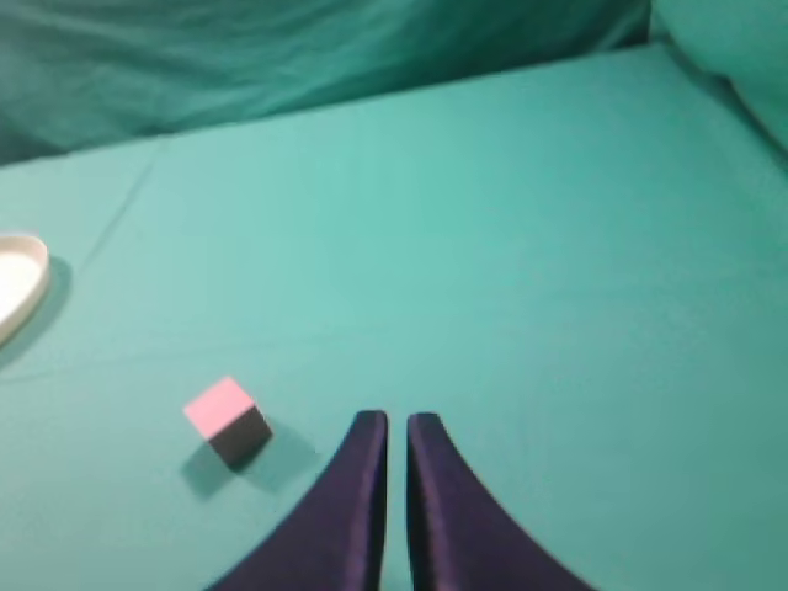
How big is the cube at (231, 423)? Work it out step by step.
Physical size ≈ 4.4 cm
Endpoints: (206, 391), (255, 453)
Apparent size = √((255 − 206)² + (453 − 391)²) = 79 px
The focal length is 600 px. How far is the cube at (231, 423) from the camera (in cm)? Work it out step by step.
Depth = focal length × physical size / apparent size = 600 × 4.4 / 79 = 33.4 cm
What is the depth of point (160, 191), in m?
0.588
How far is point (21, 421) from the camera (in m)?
0.397
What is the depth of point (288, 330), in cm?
40.3
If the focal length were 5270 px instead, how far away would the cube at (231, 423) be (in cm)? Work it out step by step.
Depth = focal length × physical size / apparent size = 5270 × 4.4 / 79 = 293.5 cm
